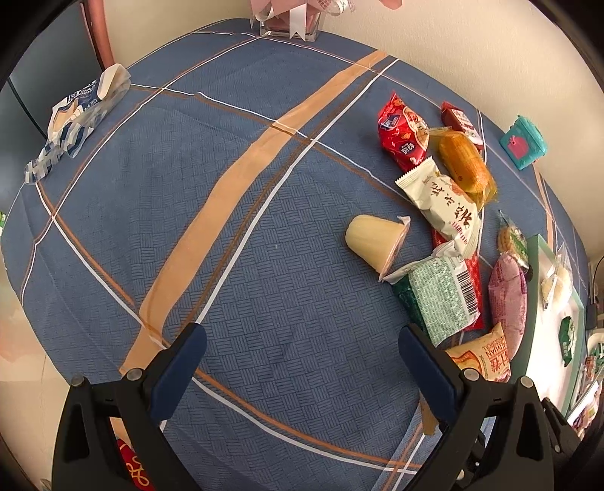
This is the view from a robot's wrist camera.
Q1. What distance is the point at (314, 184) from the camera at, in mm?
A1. It's 184 mm away.

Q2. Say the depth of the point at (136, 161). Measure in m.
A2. The depth is 0.172 m.

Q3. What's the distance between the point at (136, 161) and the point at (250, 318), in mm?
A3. Just about 190 mm.

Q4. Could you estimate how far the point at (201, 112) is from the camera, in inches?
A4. Around 7.8 in.

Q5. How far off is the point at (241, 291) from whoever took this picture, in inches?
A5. The point at (241, 291) sits about 6.0 in away.

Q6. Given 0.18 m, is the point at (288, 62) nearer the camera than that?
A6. No.

